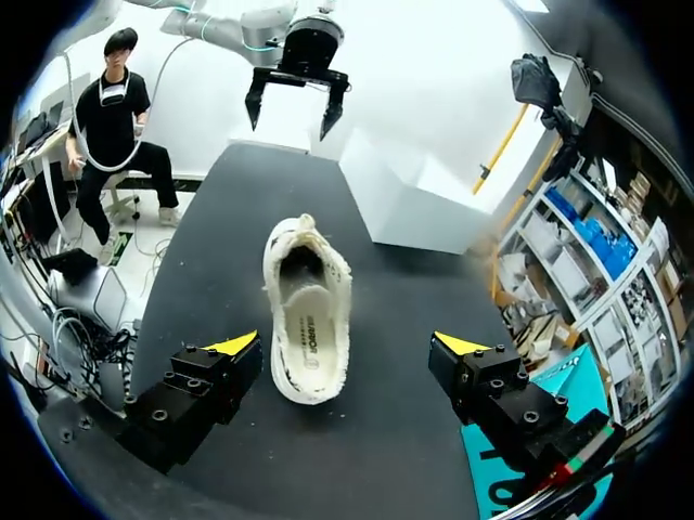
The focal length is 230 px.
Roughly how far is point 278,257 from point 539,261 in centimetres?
247.5

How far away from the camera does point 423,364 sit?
296mm

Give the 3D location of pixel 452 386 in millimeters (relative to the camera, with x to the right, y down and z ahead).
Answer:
(45, 56, 80)

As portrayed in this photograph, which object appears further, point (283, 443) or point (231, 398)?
point (283, 443)

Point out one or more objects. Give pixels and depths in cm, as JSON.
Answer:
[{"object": "insole", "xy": [306, 324], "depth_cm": 23.7}]

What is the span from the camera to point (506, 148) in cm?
146.5

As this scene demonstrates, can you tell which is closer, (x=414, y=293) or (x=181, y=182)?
(x=414, y=293)

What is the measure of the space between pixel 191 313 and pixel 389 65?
1.64 meters

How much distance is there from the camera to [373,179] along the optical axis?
18.86 inches

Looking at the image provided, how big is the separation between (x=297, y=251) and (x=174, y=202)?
4.740ft

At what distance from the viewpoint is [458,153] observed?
62.14 inches

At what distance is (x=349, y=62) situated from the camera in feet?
3.45

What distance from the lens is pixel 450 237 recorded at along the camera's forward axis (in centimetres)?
50.4

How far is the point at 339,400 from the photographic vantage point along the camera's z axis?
0.23 meters

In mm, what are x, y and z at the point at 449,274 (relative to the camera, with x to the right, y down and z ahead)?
(229, 39, 485)

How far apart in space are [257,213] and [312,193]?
0.16m

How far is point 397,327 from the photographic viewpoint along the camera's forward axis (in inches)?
13.04
